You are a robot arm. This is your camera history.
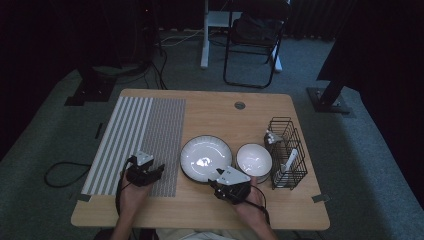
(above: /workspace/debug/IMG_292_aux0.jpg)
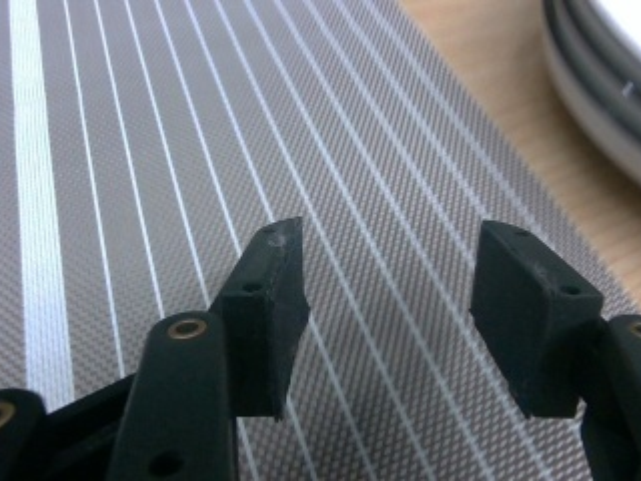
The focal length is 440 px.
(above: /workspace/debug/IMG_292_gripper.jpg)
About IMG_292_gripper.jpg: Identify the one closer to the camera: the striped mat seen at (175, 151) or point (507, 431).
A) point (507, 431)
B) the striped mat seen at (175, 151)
A

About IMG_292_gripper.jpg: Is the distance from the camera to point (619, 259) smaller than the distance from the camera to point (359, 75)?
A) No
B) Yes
B

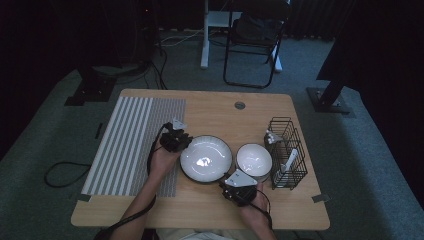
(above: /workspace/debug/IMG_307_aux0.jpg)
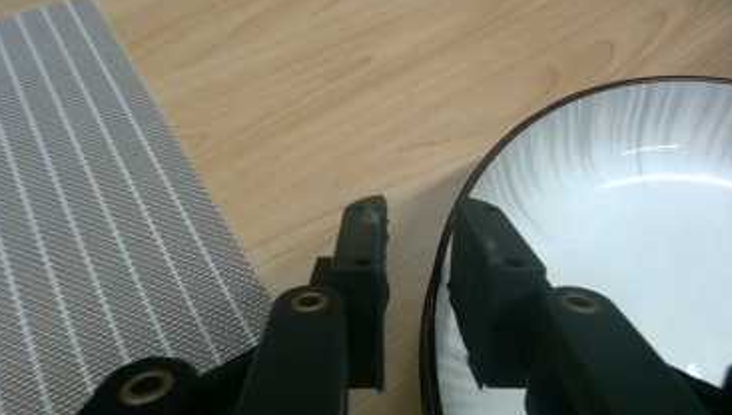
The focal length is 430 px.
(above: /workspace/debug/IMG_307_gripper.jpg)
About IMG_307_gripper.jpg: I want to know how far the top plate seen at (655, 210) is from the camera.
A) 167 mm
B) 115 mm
A

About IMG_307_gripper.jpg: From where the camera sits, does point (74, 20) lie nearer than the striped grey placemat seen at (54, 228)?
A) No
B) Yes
A

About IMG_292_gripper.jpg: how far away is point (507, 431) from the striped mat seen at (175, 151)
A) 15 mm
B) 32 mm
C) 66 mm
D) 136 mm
D

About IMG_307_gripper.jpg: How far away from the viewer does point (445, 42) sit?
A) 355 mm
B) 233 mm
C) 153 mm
B

